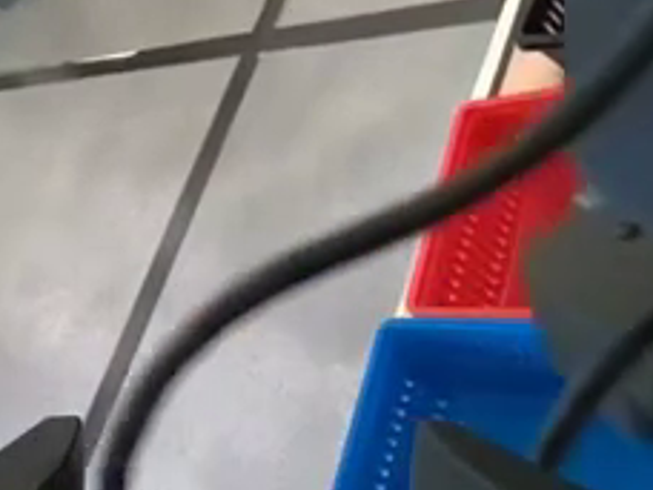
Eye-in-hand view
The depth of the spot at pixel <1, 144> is 10.4 ft.
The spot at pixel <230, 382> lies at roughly 6.4 ft from the camera.
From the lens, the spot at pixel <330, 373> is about 6.0 ft away.
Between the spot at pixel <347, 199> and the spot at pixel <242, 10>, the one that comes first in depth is the spot at pixel <347, 199>.
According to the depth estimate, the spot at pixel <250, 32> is 8.6 ft from the camera.
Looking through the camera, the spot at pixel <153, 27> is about 9.7 ft away.
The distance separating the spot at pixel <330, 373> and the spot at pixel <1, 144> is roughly 6.2 ft.
